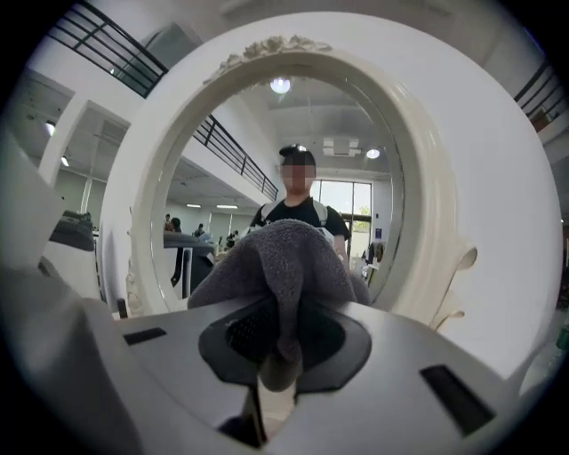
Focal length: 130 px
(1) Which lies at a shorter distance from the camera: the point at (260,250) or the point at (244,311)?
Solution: The point at (244,311)
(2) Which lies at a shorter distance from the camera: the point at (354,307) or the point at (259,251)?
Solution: The point at (354,307)
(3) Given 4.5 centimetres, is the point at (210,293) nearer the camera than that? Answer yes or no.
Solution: No
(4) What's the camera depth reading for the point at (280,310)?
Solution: 9.0 centimetres
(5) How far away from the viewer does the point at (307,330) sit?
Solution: 8.3 centimetres
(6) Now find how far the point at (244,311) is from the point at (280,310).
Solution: 3.2 centimetres
